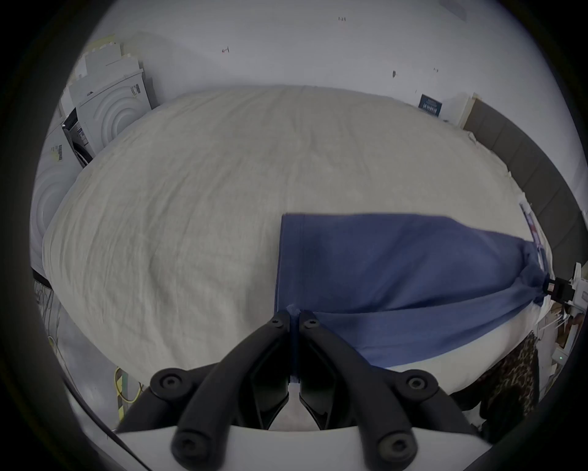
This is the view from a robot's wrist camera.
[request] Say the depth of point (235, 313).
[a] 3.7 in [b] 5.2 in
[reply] b
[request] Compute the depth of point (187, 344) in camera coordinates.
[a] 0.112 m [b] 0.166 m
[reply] a
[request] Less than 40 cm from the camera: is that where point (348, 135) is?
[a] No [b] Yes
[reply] b
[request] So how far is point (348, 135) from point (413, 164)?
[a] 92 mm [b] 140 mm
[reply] b
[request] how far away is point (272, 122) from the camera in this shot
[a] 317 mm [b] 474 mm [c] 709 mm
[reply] a
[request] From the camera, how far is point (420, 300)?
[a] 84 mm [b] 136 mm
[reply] b
